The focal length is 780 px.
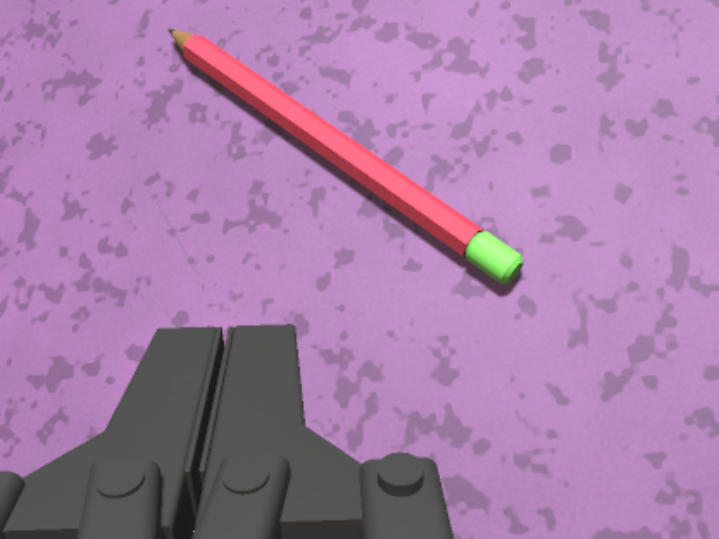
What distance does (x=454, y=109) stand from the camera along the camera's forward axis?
175mm

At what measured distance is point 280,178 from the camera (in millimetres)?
179

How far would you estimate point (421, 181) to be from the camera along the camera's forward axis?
171 millimetres

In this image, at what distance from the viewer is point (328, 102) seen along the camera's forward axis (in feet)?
0.60

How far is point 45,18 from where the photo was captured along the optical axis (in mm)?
211

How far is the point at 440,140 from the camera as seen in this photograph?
0.568 feet

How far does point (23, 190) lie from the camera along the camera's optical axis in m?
0.20

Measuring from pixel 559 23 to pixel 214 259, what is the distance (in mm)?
94

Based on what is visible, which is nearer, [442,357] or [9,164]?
[442,357]

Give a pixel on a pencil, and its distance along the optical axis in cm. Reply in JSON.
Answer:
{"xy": [354, 159], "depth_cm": 16.9}

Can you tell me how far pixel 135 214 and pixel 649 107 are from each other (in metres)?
0.12

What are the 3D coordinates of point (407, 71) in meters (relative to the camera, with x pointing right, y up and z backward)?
(0.011, 0.046, -0.181)

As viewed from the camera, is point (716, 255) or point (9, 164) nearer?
point (716, 255)

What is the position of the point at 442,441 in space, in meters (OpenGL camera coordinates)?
(0.016, -0.034, -0.153)

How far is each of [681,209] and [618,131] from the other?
2.1cm

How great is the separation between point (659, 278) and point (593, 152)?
0.099ft

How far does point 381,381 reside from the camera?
0.522 feet
